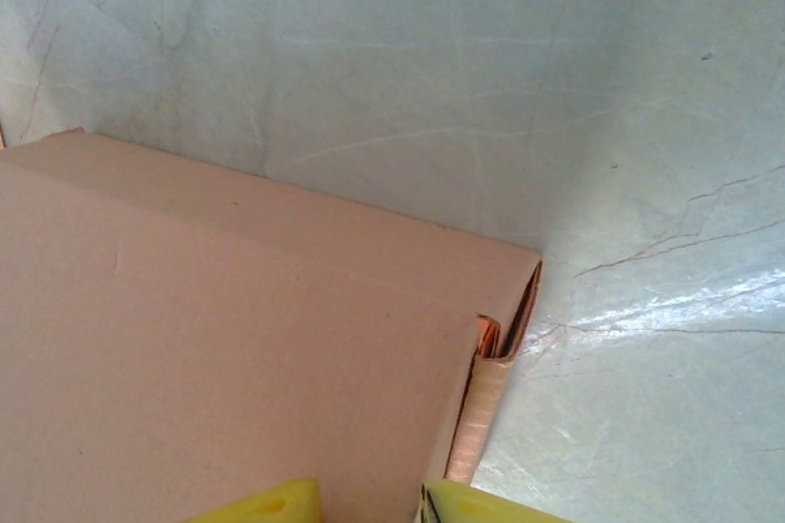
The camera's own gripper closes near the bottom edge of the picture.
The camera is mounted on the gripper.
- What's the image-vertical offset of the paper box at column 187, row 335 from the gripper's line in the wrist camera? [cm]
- 2.1cm up
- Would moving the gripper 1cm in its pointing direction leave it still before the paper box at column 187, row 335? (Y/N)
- Y
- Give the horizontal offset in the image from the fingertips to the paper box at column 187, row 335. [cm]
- 3.8cm to the left
